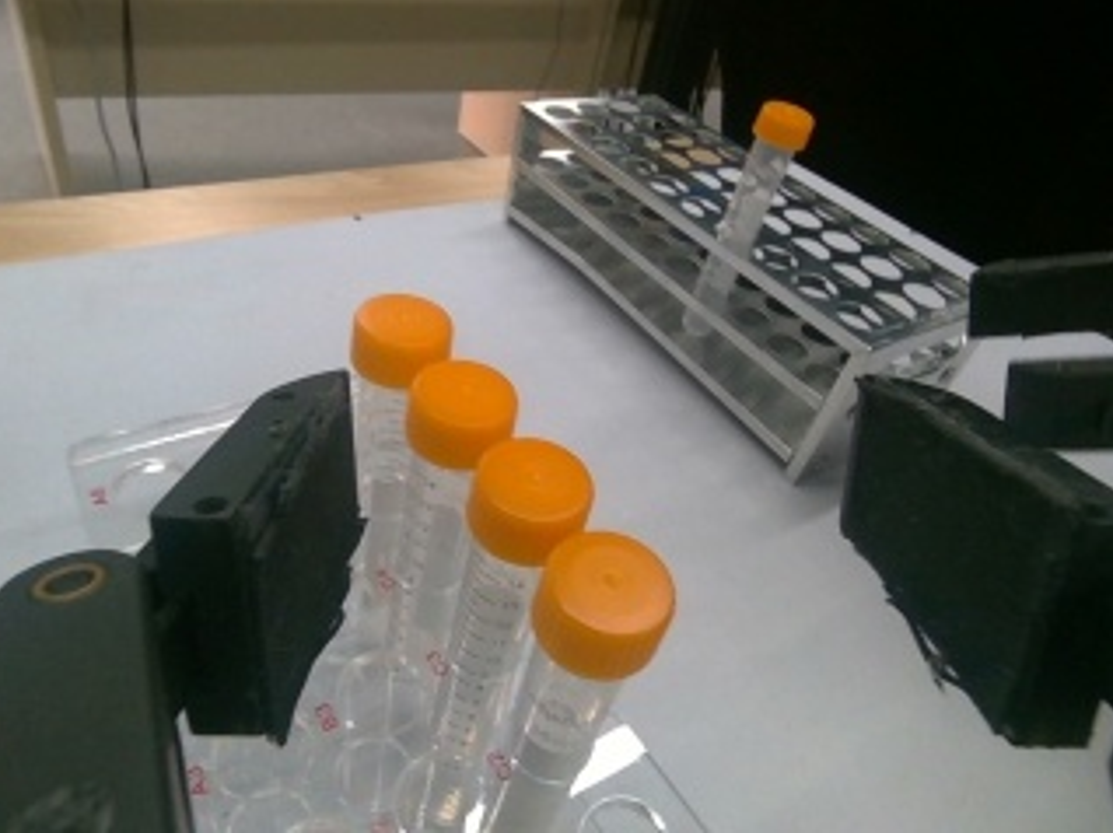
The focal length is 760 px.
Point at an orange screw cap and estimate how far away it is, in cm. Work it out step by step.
Position in the image: (603, 596)
Endpoints: (569, 670), (635, 539)
Size in the image = sqrt((635 - 569)^2 + (670 - 539)^2) = 147 px
True size ≈ 2.3 cm
Distance = focal length * true size / size in the image = 760 * 2.3 / 147 = 11.9 cm
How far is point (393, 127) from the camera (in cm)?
240.2
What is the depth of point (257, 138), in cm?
216.6
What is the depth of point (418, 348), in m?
0.153
